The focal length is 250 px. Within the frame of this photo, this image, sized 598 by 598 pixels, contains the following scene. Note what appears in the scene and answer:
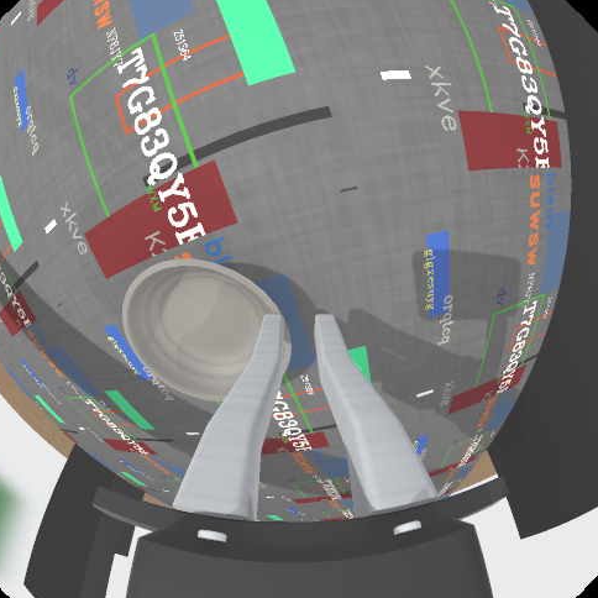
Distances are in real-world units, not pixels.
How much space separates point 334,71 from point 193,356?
0.534ft

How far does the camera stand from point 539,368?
0.381 m

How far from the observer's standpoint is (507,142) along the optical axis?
0.083 meters

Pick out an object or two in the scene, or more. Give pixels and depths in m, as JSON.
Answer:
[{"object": "bowl", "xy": [197, 325], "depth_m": 0.130}]

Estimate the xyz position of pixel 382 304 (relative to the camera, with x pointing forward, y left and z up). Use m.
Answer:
(0.130, -0.044, -0.003)

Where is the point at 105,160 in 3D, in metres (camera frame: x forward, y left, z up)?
(0.086, 0.095, 0.069)

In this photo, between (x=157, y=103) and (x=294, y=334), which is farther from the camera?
(x=294, y=334)

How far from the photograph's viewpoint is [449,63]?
67mm

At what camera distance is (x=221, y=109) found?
0.269 feet

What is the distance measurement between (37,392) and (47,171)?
0.301 m

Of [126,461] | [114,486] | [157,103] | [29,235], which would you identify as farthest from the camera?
[114,486]

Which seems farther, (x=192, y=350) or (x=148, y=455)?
(x=148, y=455)

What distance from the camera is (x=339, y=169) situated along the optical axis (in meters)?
0.097

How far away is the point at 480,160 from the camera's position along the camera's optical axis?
0.090m

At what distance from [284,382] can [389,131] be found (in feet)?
0.498

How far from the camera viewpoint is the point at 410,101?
0.080 metres

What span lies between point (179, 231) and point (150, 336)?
0.197 ft

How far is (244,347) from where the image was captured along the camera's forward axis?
137 millimetres
